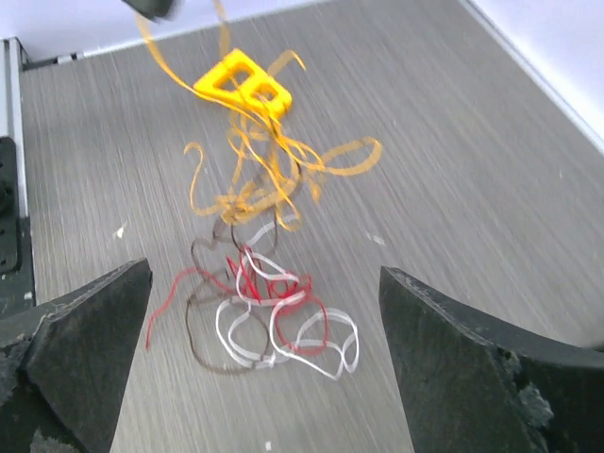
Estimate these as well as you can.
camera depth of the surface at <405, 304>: 12.3 cm
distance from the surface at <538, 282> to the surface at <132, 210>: 46.2 cm
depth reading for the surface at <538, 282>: 45.5 cm
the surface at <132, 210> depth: 47.2 cm
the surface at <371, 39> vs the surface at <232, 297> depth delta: 20.8 cm
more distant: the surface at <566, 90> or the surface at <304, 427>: the surface at <566, 90>
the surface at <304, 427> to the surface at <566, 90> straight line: 57.0 cm
